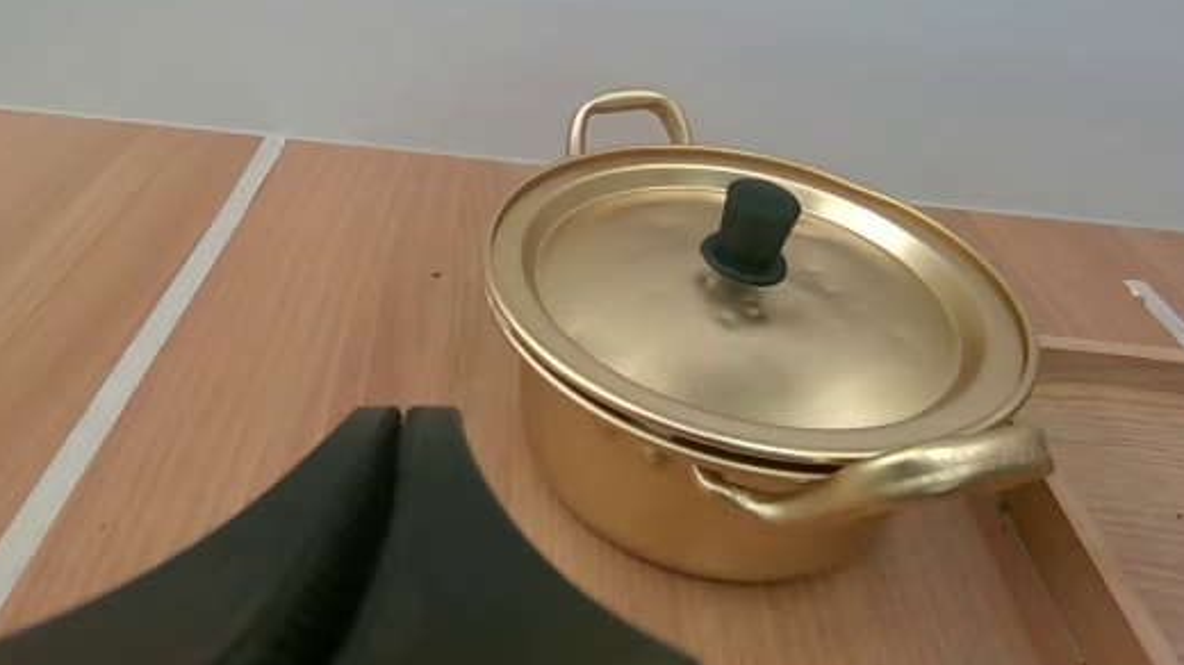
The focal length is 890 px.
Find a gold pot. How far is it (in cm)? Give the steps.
Position in the image: (791, 374)
Endpoints: (488, 251), (1006, 486)
Span in the image = sqrt((1006 - 488)^2 + (486 - 251)^2) = 569 px
True span: about 15.5 cm
Depth = focal length * true span / span in the image = 890 * 15.5 / 569 = 24.2 cm
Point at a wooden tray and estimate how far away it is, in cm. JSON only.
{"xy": [1114, 529], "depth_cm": 28.5}
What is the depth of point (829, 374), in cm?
24.4
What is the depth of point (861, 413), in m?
0.232
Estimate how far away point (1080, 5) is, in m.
0.426
